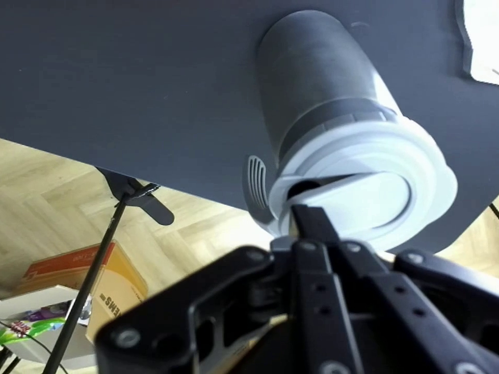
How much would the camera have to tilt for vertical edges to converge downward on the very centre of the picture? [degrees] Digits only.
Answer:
35
